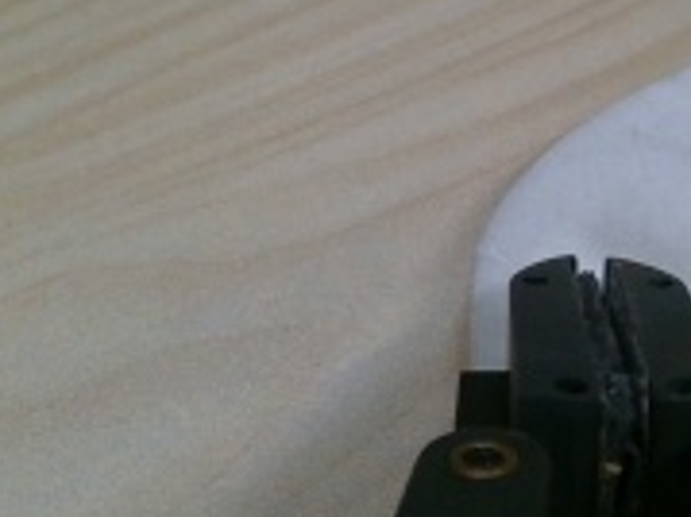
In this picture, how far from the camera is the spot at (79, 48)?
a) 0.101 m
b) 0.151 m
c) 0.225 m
b) 0.151 m

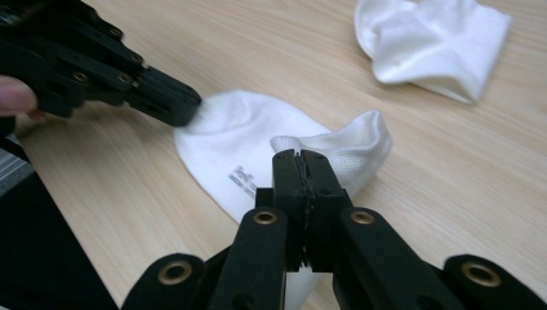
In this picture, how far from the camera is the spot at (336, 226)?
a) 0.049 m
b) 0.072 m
b) 0.072 m

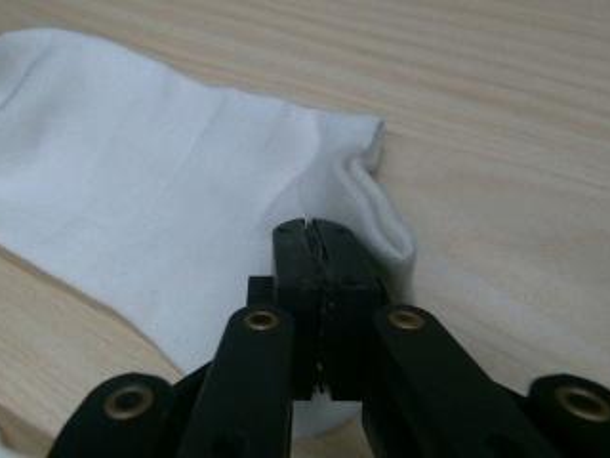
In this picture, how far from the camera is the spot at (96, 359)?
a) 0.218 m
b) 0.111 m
b) 0.111 m

